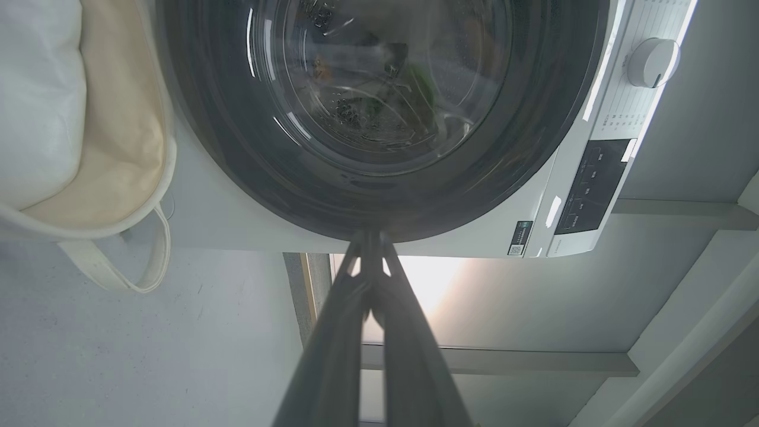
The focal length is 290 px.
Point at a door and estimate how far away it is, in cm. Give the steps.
Position in the image: (533, 118)
Edges: (188, 121), (573, 121)
Size in pixels = 573 − 188 = 385 px
Real size ≈ 47.1 cm
Distance = focal length × real size / size in pixels = 290 × 47.1 / 385 = 35.5 cm
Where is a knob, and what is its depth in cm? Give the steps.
Position in the image: (652, 63)
Edges: (641, 86), (659, 38)
Size in pixels = √((659 − 641)² + (86 − 38)²) = 51 px
Real size ≈ 5.2 cm
Distance = focal length × real size / size in pixels = 290 × 5.2 / 51 = 29.6 cm
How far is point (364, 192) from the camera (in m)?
0.423
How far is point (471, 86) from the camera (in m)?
0.374
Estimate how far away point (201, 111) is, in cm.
36.8
